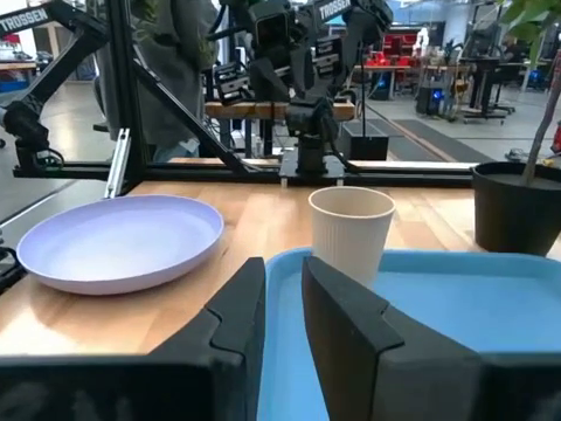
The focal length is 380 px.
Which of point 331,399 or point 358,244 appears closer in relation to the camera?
point 331,399

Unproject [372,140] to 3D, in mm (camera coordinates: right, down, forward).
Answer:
(561, -430, 2375)

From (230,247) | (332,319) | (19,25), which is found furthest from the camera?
(19,25)

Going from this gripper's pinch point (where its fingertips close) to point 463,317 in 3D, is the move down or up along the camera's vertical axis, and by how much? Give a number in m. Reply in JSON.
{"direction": "down", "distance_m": 0.086}

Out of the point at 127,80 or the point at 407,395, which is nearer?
the point at 407,395

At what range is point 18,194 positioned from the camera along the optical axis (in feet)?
9.304

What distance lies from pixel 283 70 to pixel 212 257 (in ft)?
0.898

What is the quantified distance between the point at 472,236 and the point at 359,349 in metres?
0.541

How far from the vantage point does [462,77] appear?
478.7cm

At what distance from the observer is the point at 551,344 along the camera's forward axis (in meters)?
0.349

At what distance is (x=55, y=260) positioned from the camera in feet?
1.443

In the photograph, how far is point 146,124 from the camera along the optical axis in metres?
0.769

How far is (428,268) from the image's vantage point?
448mm

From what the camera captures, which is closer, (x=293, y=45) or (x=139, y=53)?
(x=293, y=45)

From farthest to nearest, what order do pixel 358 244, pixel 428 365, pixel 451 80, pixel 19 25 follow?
pixel 451 80 > pixel 19 25 > pixel 358 244 > pixel 428 365

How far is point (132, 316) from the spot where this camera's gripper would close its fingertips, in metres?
0.308

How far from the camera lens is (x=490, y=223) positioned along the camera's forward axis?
1.626ft

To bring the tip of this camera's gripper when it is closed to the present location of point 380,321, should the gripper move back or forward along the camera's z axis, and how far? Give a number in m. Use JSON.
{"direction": "back", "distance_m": 0.040}

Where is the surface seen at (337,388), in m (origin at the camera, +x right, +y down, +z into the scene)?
(0.012, 0.037, 0.079)

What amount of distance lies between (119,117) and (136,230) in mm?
288

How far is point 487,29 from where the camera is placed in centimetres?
451.5

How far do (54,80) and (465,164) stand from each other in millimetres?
844

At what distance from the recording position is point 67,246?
0.471m

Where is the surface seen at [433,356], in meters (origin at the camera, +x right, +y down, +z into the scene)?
(0.023, 0.022, 0.059)

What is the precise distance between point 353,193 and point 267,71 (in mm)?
212

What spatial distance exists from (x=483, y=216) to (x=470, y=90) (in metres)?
5.046

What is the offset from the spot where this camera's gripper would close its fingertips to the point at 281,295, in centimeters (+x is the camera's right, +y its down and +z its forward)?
(-0.3, 7.2, 29.4)
